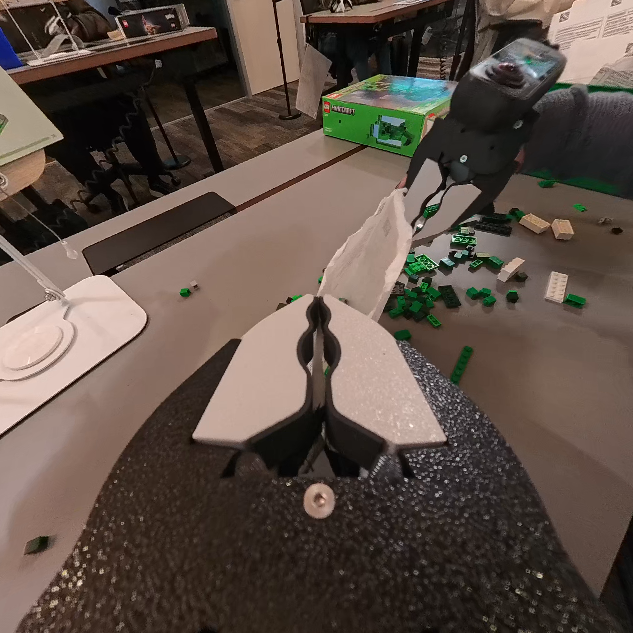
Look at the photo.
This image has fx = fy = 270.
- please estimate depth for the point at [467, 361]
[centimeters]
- Close to 26.8 centimeters.
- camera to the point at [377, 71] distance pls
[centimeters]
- 258.3 centimeters from the camera.
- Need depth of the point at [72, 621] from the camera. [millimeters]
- That's 37 millimeters.
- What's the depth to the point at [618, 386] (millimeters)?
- About 244 millimeters from the camera.
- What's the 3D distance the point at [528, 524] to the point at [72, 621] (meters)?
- I'd say 0.075 meters.
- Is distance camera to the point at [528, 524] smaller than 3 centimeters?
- nope
